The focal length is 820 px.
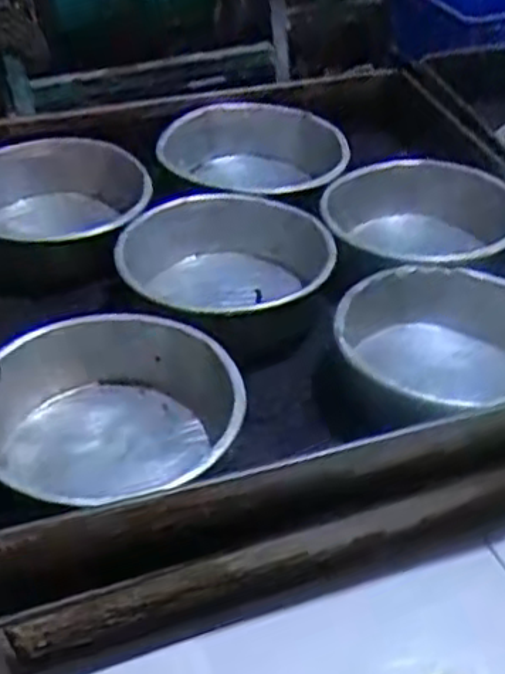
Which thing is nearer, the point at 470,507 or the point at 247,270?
the point at 470,507

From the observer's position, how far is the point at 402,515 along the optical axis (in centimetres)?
50.2

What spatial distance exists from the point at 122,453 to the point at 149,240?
0.199m

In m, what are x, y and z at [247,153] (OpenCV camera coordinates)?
(-0.004, -0.170, 0.802)

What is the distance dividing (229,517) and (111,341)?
0.165 m

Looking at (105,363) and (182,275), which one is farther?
(182,275)

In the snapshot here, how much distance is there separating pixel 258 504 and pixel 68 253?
0.273 m

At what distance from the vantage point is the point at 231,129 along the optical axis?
30.73 inches

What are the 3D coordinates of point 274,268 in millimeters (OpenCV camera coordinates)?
(19, -55, 689)

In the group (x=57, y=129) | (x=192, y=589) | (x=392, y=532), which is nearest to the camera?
(x=192, y=589)

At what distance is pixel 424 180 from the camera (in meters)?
0.718

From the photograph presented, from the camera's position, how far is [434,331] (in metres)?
0.604

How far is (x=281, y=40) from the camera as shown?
2752 millimetres

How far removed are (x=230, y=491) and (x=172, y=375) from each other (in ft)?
0.496

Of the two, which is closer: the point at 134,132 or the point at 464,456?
the point at 464,456

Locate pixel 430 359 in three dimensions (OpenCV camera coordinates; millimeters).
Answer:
(131, 17, 596)

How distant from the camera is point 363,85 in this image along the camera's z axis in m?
0.828

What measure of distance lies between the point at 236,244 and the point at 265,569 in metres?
0.301

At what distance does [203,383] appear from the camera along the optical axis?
575 mm

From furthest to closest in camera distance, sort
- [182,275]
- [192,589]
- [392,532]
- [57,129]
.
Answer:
[57,129] → [182,275] → [392,532] → [192,589]

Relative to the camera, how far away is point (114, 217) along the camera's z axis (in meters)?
0.643

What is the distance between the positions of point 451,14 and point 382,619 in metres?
2.410

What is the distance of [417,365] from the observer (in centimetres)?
59.7
